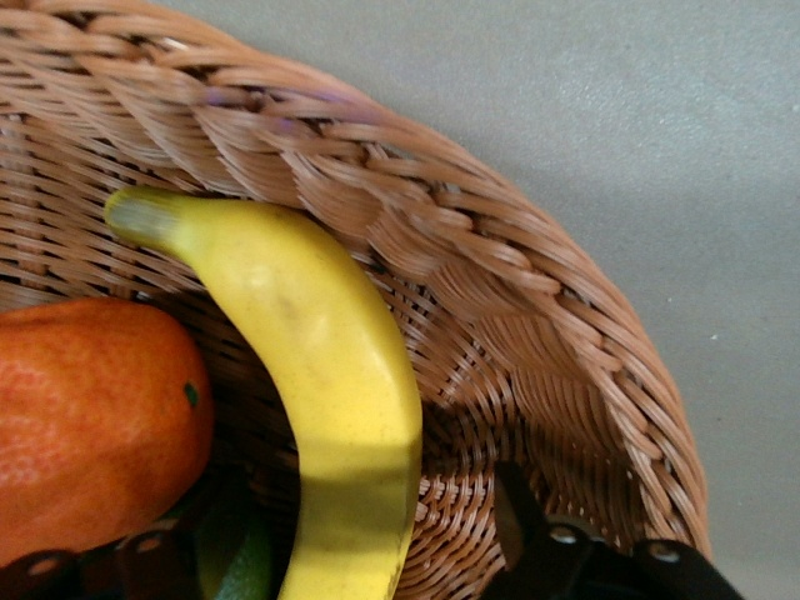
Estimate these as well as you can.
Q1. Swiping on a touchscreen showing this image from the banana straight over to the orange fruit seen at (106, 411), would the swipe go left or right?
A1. Left

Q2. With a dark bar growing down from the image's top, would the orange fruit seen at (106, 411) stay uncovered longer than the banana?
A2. Yes

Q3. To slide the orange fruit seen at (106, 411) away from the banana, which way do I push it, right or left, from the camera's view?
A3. Left

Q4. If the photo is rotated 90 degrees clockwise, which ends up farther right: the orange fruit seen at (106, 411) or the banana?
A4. The banana

